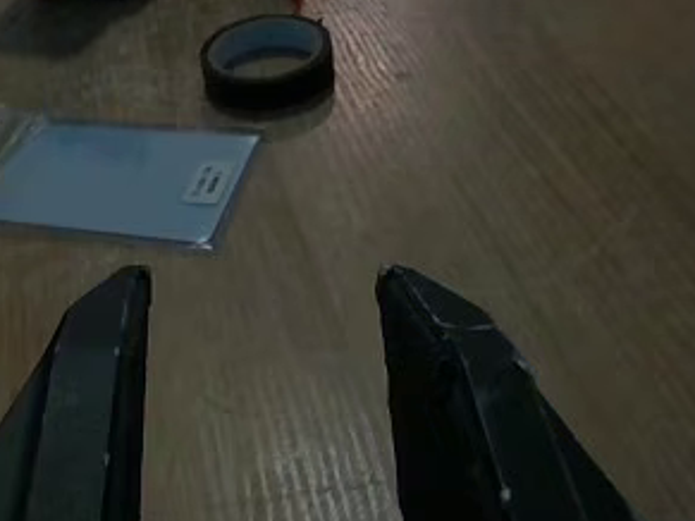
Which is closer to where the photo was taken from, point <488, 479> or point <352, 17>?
point <488, 479>
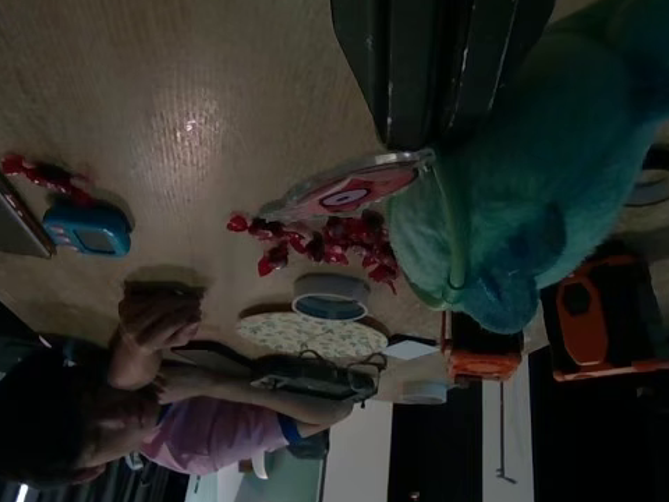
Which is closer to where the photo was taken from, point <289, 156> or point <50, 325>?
point <289, 156>
